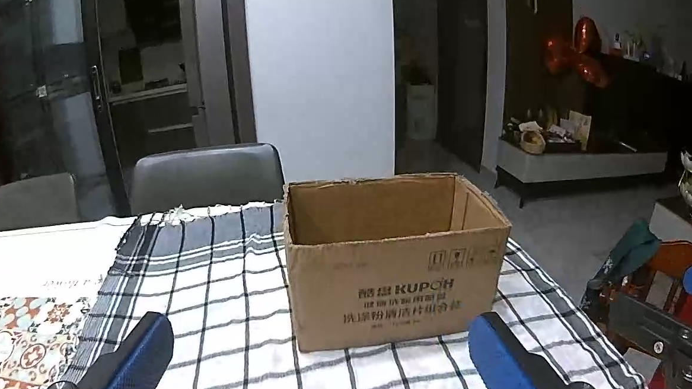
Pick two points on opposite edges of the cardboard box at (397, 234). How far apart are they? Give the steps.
Physical size ≈ 20.3 cm
Opposite edges: (393, 177), (405, 339)
Apparent size = √((405 − 393)² + (339 − 177)²) = 162 px
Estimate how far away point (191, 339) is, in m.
0.424
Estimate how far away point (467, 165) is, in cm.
300.8
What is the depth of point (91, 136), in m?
1.475
